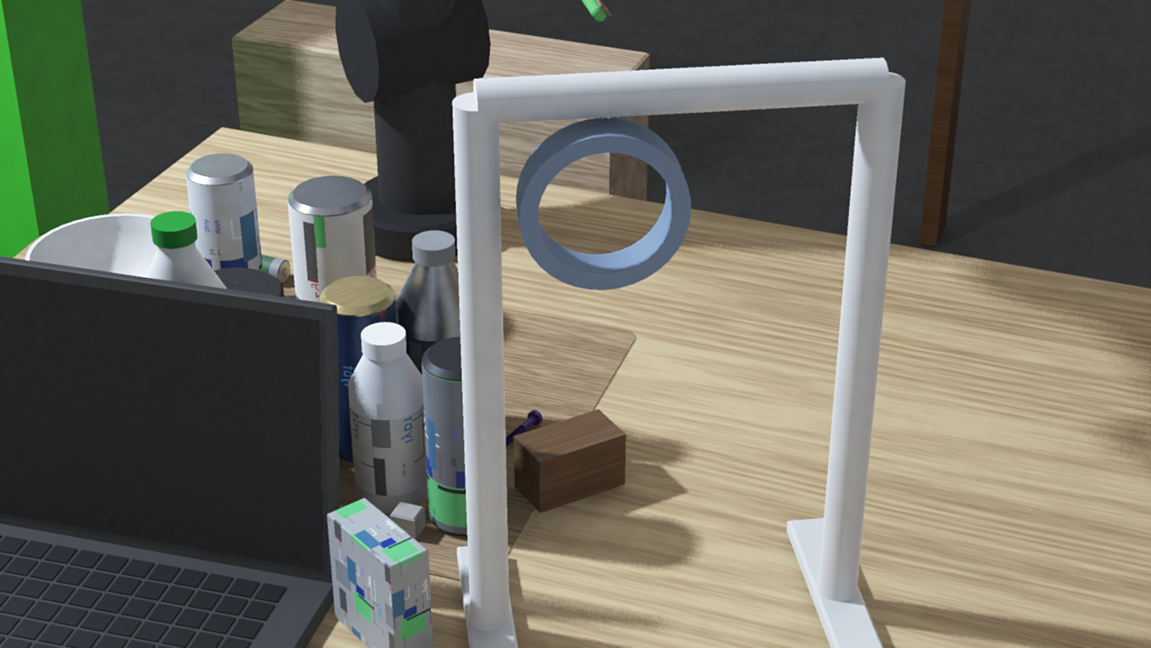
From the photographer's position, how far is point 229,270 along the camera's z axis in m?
1.409

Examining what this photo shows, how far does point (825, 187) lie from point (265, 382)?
2.790 metres

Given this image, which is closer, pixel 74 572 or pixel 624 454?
pixel 74 572

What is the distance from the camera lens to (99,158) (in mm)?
2770

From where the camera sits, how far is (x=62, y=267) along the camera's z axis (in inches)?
48.19

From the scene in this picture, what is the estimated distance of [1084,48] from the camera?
452.7 centimetres

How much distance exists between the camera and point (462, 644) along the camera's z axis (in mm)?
1222

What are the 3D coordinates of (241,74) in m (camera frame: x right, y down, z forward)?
(-0.525, -0.392, 2.998)

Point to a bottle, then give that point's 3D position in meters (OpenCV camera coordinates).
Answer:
(387, 421), at (-0.128, 0.067, 1.303)

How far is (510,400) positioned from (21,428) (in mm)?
374

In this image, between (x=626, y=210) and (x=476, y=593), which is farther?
(x=626, y=210)

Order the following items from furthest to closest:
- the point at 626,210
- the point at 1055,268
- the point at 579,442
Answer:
the point at 1055,268
the point at 626,210
the point at 579,442

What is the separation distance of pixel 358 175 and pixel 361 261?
314 mm

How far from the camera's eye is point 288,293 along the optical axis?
1.612m

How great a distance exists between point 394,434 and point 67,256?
435mm

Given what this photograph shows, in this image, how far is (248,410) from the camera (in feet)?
4.010

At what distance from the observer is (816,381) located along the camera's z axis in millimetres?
1494

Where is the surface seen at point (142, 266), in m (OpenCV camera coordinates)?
(-0.366, -0.049, 1.612)
